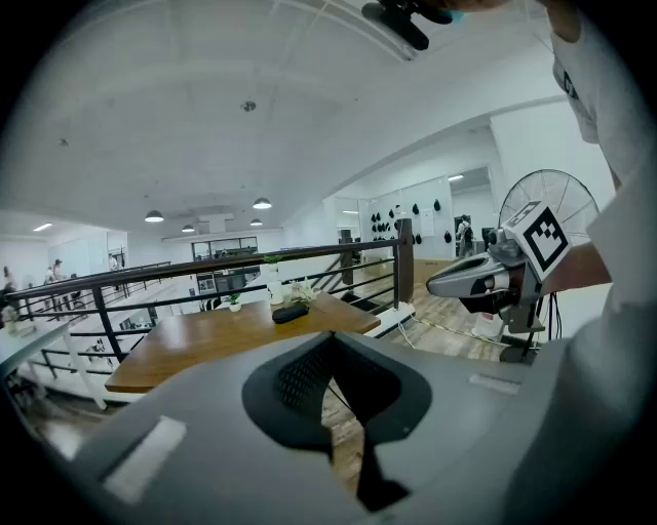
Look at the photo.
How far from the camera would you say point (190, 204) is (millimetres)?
Estimated at 3785 millimetres.
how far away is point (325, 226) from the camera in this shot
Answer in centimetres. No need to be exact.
382 centimetres.
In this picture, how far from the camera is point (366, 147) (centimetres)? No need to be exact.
195 centimetres from the camera.
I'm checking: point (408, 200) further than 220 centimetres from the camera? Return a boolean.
true
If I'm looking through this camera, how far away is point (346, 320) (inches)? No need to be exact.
23 inches, roughly.
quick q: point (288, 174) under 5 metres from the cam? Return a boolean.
true
